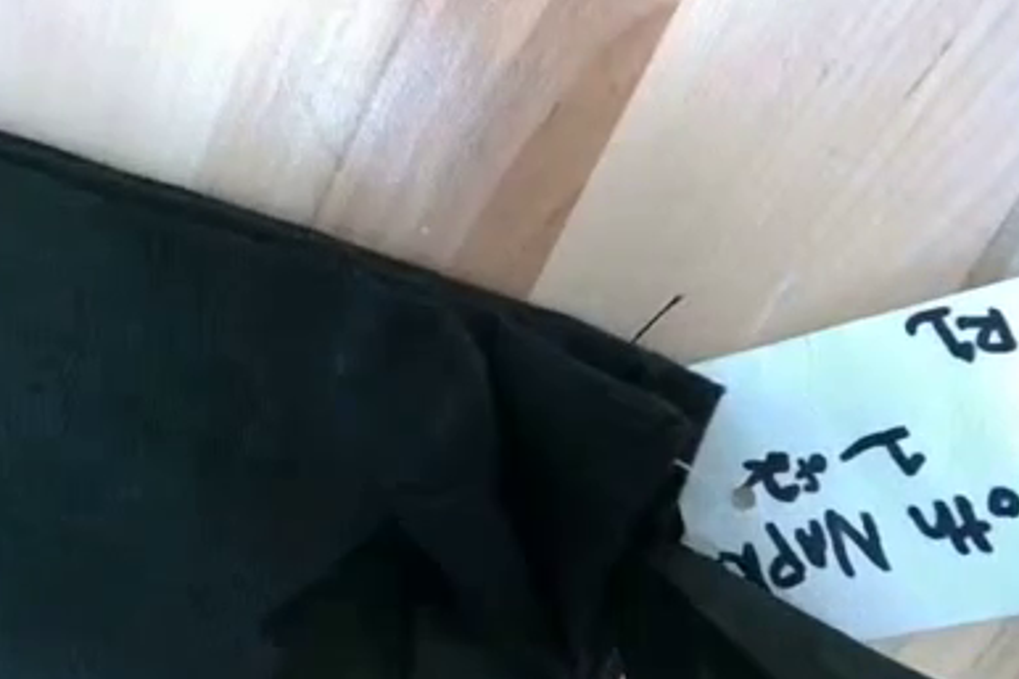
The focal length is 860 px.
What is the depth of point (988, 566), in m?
0.097
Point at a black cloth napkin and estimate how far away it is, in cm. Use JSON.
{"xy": [27, 408], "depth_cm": 10.8}
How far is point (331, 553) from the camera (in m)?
0.108
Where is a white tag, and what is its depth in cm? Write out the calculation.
Pixel: (935, 482)
Edge pixels: (890, 313), (967, 621)
Size in the image = sqrt((967 - 890)**2 + (621 - 313)**2) = 317 px
Physical size ~ 3.7 cm
Depth = focal length * physical size / size in the image = 860 * 3.7 / 317 = 10.0 cm
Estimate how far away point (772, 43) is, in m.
0.094
